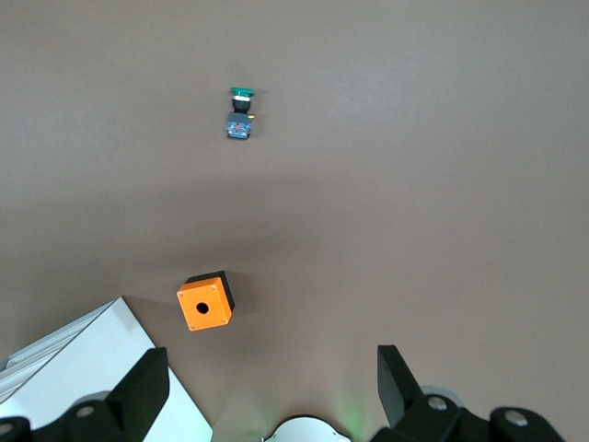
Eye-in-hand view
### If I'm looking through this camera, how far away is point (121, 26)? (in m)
about 0.566 metres

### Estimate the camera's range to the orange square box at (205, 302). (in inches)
about 24.2 inches

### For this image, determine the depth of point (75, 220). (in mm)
about 654 millimetres

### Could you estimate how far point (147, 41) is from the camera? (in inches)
about 22.4 inches

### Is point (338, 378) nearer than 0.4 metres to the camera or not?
no

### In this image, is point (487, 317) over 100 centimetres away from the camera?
no

